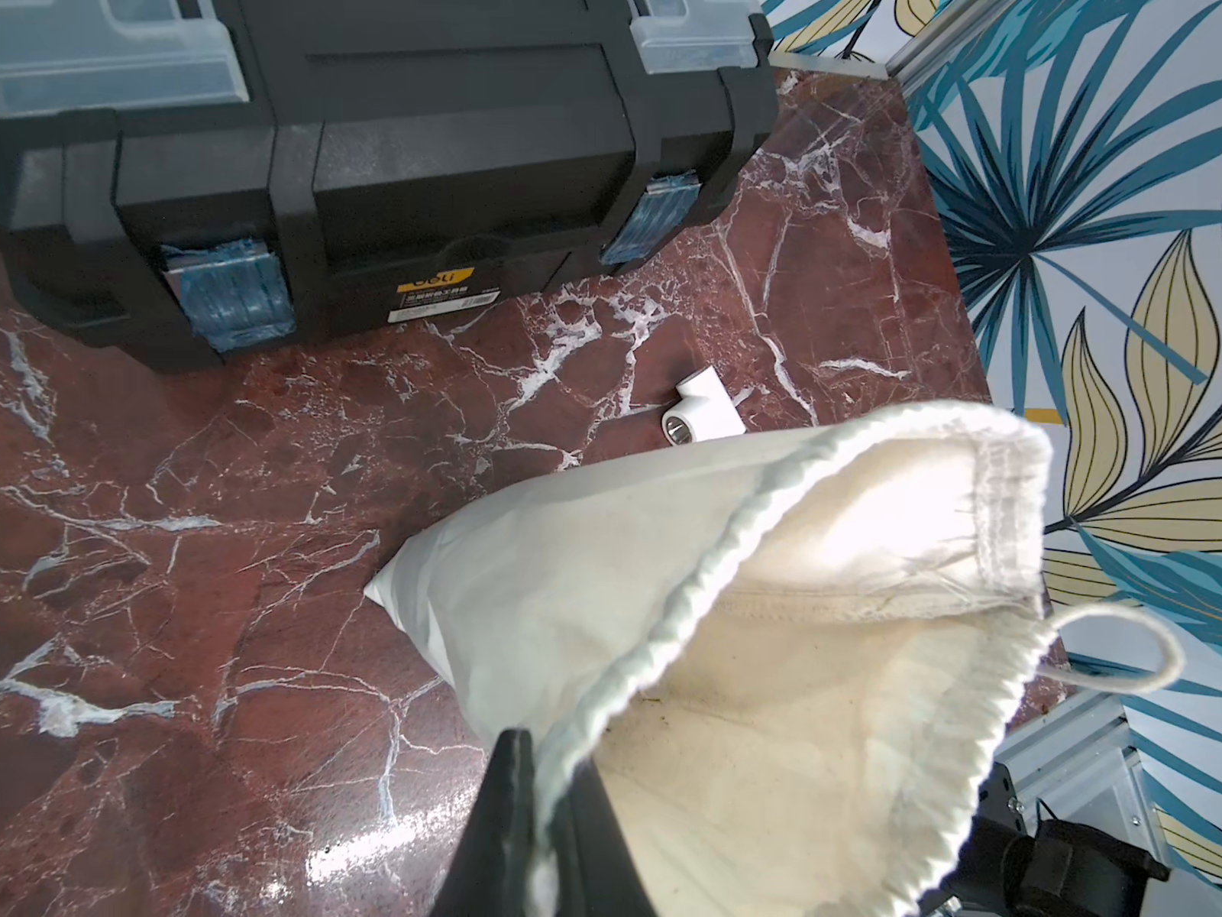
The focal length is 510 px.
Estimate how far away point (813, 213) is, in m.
0.559
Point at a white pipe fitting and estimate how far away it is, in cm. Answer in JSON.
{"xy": [703, 418], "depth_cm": 42.5}
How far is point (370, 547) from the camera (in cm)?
35.8
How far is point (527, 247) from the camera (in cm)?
31.8
